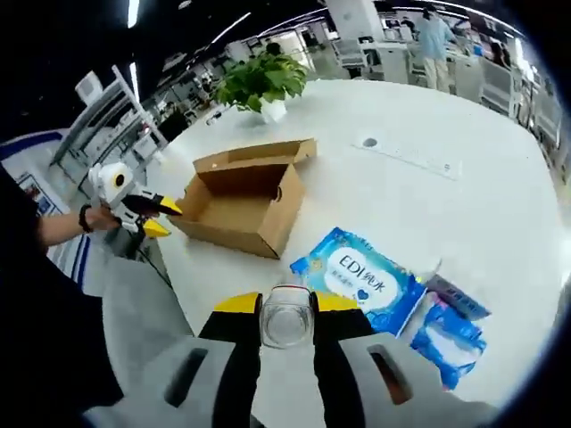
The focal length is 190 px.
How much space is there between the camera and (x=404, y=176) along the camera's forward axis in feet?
1.105

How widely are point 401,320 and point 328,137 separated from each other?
48.8cm

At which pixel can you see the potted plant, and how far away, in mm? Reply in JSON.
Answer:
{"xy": [263, 80], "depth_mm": 557}

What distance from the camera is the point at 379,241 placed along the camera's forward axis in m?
0.282

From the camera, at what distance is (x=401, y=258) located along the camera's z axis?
25.0cm

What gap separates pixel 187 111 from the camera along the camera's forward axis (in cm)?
435.0

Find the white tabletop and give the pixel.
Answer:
(464, 206)

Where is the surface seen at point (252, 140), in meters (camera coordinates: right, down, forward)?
(-0.131, -0.270, 0.680)

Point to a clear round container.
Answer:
(287,325)

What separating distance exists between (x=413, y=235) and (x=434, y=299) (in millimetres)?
125

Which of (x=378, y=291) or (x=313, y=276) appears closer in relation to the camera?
(x=378, y=291)

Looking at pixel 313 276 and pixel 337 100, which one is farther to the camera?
pixel 337 100

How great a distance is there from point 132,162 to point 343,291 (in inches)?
101.01

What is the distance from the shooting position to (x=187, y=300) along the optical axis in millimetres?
333

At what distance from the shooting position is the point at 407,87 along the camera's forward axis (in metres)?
0.589

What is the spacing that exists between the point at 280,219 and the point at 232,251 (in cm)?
14.0

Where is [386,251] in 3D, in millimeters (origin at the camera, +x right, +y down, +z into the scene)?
(161, 64, 267)

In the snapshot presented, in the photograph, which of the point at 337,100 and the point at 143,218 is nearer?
the point at 143,218

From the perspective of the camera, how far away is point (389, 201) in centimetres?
31.7

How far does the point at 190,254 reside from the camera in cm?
41.6
